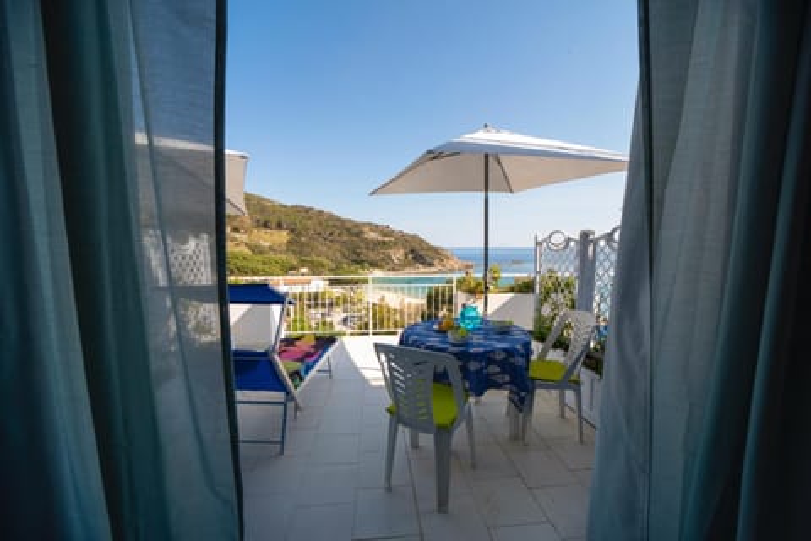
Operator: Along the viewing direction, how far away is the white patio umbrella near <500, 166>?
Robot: about 3.37 metres
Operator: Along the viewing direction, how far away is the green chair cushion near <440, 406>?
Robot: about 2.13 metres
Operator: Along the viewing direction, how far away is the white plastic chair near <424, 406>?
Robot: about 1.99 metres
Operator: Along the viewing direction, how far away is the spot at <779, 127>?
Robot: about 1.17 metres
